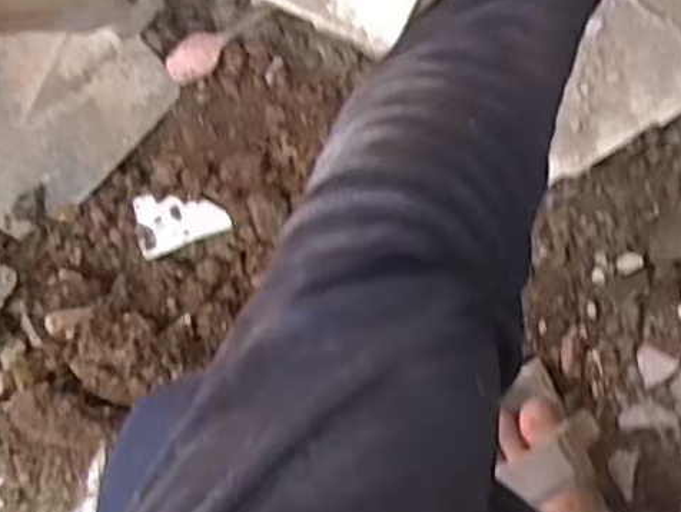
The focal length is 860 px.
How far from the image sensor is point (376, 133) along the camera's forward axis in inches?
11.42

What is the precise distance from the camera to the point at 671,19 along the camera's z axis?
0.61 m

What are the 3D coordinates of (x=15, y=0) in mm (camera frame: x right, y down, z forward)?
(-213, -167, 584)

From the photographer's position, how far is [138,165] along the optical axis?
2.596 ft

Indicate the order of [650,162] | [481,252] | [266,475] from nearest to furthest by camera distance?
[266,475], [481,252], [650,162]

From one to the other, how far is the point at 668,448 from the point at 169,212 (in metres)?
0.47

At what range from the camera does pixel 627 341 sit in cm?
69.4

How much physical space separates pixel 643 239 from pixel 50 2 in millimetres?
487

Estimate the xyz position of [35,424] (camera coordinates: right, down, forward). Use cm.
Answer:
(-23.5, 13.1, 67.7)

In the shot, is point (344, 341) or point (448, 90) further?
point (448, 90)

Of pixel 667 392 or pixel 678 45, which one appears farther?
pixel 667 392

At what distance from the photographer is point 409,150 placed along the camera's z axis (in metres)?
0.28

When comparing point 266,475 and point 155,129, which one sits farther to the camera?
point 155,129

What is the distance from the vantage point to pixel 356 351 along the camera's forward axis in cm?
23.7

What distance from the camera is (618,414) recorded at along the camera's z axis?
0.69m

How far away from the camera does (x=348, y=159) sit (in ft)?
0.94

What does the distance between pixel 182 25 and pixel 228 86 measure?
66 millimetres

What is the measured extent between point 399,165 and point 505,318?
0.214ft

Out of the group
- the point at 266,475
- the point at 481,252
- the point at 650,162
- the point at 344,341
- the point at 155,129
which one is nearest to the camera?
the point at 266,475

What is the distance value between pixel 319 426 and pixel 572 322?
53.4 centimetres

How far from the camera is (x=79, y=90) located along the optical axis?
781 mm

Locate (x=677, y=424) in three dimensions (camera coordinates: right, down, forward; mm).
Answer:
(275, 137, 678)

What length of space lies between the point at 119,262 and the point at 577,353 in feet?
1.32
